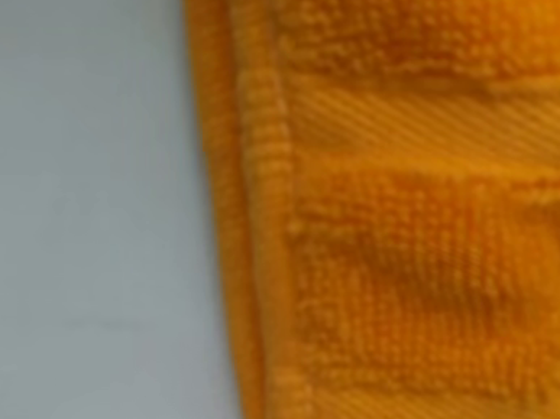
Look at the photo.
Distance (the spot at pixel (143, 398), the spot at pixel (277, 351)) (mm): 25
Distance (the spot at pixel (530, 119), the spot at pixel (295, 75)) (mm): 26
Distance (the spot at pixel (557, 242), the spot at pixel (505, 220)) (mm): 7
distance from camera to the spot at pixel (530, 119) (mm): 97
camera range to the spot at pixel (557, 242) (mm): 101
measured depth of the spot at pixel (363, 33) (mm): 96
